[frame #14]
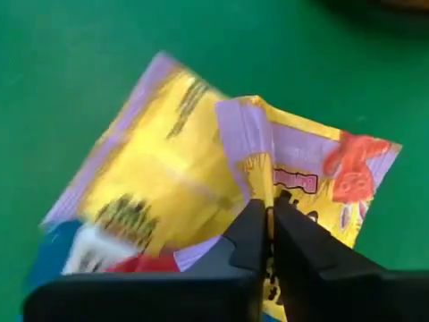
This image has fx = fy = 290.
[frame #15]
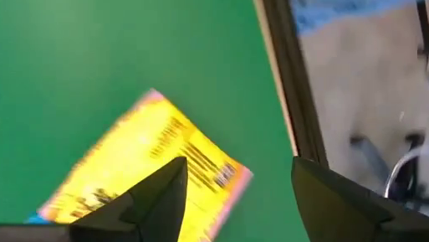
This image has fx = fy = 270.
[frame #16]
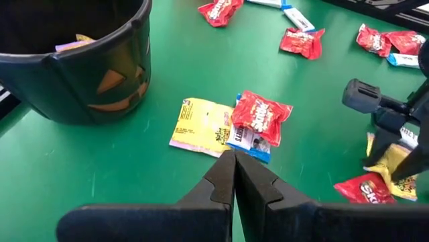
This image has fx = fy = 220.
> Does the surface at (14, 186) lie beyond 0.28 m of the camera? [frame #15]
no
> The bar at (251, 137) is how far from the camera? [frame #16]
0.284 m.
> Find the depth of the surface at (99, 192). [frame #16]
It's 0.235 m away.
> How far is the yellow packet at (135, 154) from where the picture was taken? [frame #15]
Depth: 0.139 m.
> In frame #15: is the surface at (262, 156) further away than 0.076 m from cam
yes
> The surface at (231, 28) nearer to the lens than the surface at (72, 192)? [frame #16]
no
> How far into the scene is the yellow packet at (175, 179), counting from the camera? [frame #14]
That's 0.118 m.
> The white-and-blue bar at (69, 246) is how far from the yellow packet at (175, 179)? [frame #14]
Roughly 0.047 m in a straight line.
